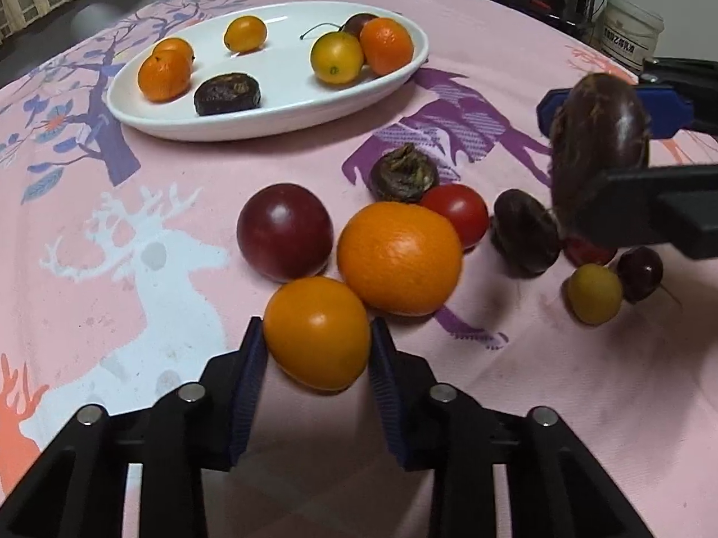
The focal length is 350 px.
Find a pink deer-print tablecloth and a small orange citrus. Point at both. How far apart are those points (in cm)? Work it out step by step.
Pink deer-print tablecloth: at (40, 222), depth ≈ 17.6 cm
Small orange citrus: at (316, 332), depth ≈ 9.8 cm
Gap in the image plane ≈ 18.7 cm
Depth gap = 17.6 − 9.8 = 7.8 cm
Distance = √(gap in the image plane² + depth gap²) = √(18.7² + 7.8²) = 20.3 cm
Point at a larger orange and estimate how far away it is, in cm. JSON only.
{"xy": [400, 256], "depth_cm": 10.8}
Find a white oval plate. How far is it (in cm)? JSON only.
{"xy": [265, 121], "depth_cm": 16.6}
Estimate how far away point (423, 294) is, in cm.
10.8
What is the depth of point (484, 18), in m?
0.335
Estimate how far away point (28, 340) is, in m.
0.126
